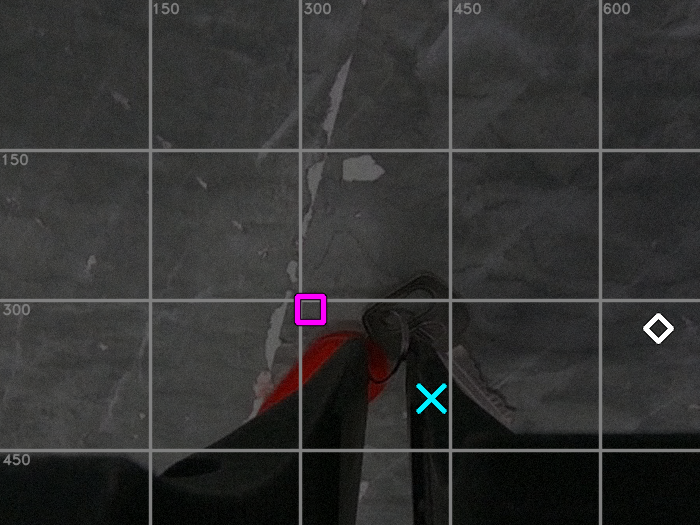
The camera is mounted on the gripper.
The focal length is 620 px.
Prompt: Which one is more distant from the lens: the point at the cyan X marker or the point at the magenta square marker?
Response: The point at the magenta square marker.

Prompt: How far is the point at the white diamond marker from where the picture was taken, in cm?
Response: 14.2 cm.

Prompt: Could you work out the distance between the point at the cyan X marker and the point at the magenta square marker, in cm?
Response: 5.9 cm.

